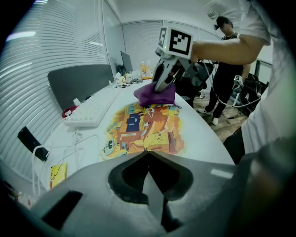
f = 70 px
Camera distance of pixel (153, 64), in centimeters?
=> Somewhere near 179.9 cm.
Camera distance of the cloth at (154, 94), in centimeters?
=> Somewhere near 23.1 cm.
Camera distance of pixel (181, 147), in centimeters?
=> Somewhere near 11.7 cm.
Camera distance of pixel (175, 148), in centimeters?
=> Somewhere near 11.6 cm.
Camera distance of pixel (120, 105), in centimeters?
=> Somewhere near 26.8 cm.
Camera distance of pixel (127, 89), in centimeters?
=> Somewhere near 44.6 cm.
